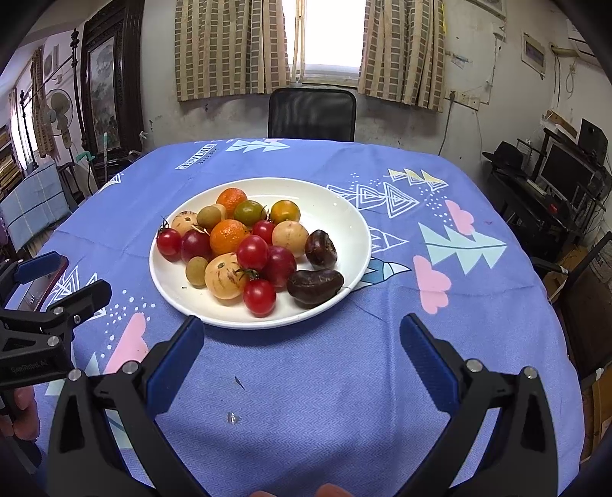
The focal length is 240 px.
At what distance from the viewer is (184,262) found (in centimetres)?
25.1

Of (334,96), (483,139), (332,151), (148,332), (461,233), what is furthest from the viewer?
(483,139)

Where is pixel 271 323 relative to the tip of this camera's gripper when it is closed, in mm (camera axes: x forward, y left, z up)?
(41, 26, -19)

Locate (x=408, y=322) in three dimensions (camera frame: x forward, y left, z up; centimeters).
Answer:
(9.9, -5.0, -3.4)

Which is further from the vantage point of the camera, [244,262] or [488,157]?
[488,157]

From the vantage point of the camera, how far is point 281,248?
0.730 feet

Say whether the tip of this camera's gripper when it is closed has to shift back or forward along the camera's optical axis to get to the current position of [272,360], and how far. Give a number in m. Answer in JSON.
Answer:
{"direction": "forward", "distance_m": 0.053}

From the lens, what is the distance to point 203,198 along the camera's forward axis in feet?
1.042

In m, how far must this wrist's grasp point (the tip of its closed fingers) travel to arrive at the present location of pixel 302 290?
0.066

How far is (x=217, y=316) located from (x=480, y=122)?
1654 millimetres

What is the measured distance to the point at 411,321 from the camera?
97mm

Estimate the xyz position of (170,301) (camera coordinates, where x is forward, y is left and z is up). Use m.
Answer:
(0.178, 0.115, -0.045)

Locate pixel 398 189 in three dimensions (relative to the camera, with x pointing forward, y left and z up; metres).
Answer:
(0.395, -0.174, 0.111)

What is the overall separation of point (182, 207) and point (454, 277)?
371mm

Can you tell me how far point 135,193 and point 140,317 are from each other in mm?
325

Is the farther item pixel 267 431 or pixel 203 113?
pixel 203 113

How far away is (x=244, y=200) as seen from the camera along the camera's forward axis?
1.005 ft

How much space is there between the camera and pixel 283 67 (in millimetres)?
970

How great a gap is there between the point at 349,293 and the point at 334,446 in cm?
15.0

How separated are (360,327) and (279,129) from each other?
1.101m

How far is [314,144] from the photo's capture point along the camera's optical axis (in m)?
0.563

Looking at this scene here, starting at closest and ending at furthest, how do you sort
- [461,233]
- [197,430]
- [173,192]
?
[197,430], [461,233], [173,192]

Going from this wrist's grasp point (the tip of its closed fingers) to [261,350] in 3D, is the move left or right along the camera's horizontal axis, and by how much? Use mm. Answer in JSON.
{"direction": "left", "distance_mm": 37}

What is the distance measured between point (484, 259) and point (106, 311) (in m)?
0.500

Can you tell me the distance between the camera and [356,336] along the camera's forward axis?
198mm

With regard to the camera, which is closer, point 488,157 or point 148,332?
point 148,332

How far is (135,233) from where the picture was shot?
0.300m
